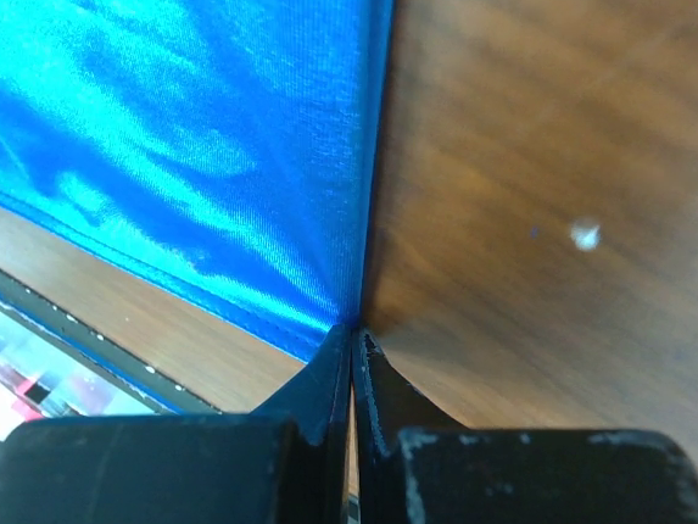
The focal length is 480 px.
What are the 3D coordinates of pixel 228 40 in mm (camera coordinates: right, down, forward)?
(-23, -41, 91)

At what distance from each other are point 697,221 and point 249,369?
7.75 inches

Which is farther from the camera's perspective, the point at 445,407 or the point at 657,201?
the point at 445,407

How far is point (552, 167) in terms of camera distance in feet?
0.258

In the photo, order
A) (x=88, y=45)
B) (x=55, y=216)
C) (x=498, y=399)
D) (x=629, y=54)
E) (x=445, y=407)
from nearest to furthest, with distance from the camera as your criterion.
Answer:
1. (x=629, y=54)
2. (x=88, y=45)
3. (x=498, y=399)
4. (x=445, y=407)
5. (x=55, y=216)

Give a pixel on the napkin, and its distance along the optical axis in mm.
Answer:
(201,135), 115 mm

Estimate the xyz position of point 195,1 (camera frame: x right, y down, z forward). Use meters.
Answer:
(-0.028, -0.047, 0.088)

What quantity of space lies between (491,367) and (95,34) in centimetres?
12.5

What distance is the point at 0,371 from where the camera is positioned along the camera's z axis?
792mm

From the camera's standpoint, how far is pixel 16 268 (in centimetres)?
31.0

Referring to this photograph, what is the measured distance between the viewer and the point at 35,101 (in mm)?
140

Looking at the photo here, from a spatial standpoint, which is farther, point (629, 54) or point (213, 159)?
point (213, 159)

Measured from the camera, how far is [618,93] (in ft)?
0.217

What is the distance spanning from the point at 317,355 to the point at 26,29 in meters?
0.105

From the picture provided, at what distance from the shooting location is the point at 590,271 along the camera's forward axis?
0.295 feet

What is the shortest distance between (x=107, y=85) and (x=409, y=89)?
80mm

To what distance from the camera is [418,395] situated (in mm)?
89

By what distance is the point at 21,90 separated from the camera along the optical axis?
0.455 feet
